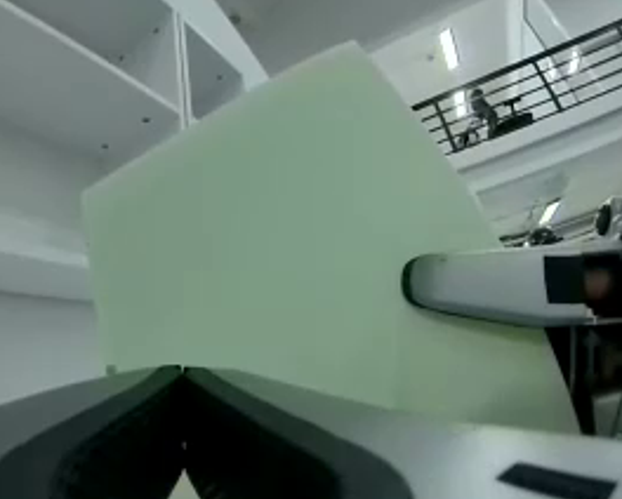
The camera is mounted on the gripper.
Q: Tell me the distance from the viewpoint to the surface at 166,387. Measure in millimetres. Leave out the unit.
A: 96
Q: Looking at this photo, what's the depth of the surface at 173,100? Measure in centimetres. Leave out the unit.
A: 60.7
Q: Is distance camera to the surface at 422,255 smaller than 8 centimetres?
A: no
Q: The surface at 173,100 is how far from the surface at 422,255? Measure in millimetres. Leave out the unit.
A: 605
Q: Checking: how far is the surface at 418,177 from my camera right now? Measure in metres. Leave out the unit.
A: 0.193
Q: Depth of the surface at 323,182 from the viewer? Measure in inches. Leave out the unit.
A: 7.8
